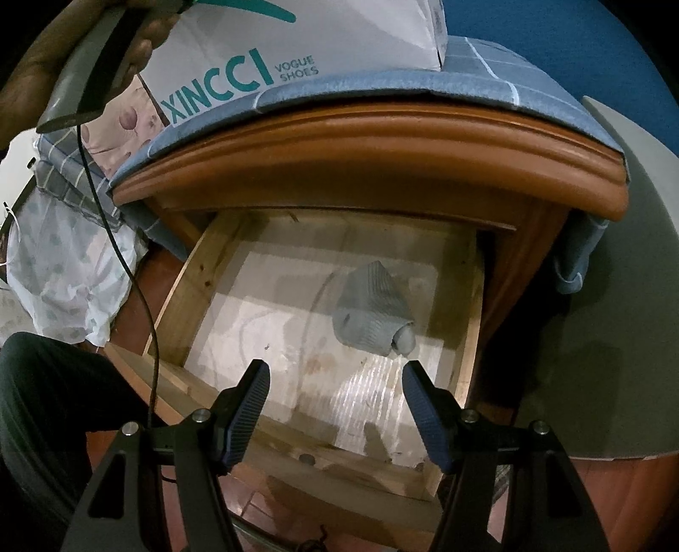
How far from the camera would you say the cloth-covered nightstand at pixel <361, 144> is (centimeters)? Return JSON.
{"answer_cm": 9.9}
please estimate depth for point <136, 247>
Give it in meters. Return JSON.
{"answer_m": 0.872}
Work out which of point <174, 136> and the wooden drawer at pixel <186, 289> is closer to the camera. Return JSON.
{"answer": "point <174, 136>"}
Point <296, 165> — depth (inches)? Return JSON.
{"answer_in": 4.6}
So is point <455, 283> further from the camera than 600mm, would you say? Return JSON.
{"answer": false}
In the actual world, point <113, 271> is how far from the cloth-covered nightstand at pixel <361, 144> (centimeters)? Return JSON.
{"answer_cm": 117.4}
